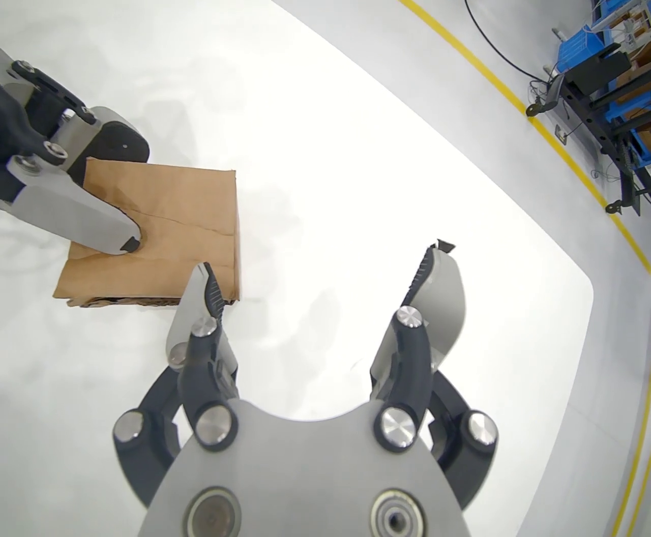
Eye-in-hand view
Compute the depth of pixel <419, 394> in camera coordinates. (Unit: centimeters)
It's roughly 6.5 centimeters from the lens.
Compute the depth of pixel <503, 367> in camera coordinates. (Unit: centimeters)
It's roughly 29.2 centimeters from the lens.
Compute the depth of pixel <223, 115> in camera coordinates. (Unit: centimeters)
It's roughly 23.3 centimeters from the lens.
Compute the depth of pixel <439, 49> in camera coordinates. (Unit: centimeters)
It's roughly 126.9 centimeters from the lens.
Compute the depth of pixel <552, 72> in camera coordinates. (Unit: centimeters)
It's roughly 157.8 centimeters from the lens.
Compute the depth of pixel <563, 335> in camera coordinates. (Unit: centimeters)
It's roughly 33.0 centimeters from the lens.
